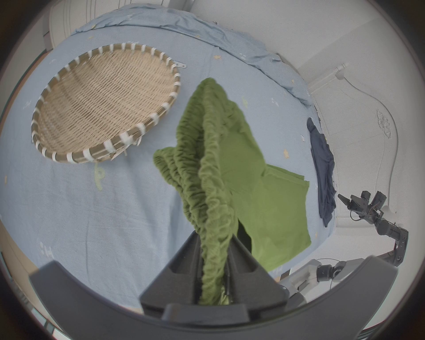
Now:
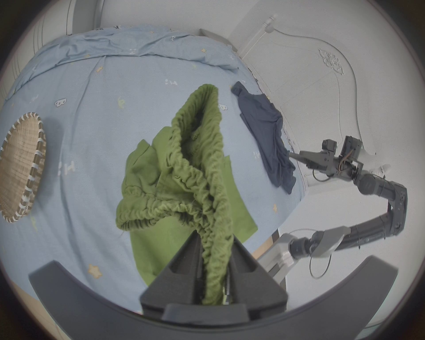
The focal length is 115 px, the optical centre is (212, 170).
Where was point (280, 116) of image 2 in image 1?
[332, 158]
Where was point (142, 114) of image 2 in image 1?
[262, 122]
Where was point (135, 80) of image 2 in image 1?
[252, 87]
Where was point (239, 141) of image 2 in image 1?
[309, 171]
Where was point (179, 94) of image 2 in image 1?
[281, 116]
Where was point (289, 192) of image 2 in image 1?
[325, 226]
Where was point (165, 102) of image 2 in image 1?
[274, 119]
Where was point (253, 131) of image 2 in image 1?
[317, 166]
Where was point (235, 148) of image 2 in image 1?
[307, 176]
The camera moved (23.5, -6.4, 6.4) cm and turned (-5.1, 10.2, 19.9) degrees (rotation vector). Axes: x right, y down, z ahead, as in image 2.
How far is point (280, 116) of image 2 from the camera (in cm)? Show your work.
Same point in image 1: (332, 158)
Lens distortion: too large to triangulate
Estimated depth ~ 67.8 cm
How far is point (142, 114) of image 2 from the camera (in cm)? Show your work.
Same point in image 1: (262, 122)
Lens distortion: too large to triangulate
Estimated depth ~ 28.1 cm
